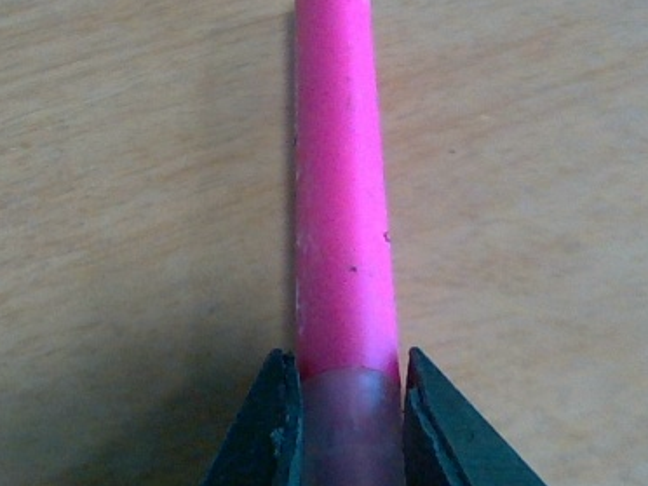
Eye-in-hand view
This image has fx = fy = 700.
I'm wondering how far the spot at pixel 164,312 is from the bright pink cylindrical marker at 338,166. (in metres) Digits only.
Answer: 0.040
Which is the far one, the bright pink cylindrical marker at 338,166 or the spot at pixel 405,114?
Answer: spot at pixel 405,114
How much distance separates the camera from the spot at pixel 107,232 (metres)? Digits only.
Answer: 0.131
